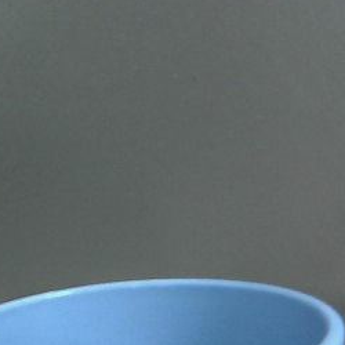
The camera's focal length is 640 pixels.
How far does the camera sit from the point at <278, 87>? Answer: 166 millimeters
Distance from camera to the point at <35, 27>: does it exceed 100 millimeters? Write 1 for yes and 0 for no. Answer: 1
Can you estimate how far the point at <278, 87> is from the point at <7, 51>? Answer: 69 millimeters
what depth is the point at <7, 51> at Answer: 161 millimeters
